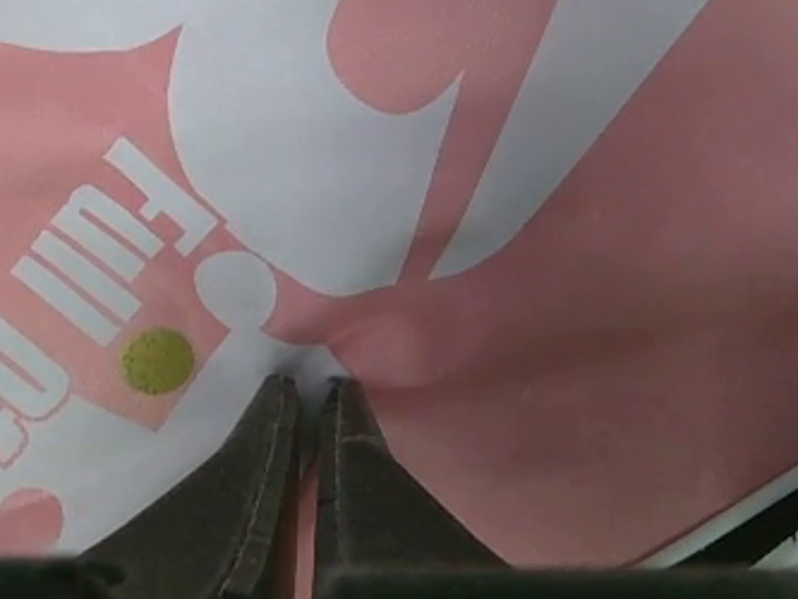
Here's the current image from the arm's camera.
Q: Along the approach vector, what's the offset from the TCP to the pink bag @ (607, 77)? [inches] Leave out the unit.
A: 1.2
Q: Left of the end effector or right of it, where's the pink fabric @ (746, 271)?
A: right
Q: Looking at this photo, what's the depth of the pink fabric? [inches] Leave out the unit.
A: 5.6
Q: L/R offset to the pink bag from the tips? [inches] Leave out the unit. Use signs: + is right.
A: 1.7
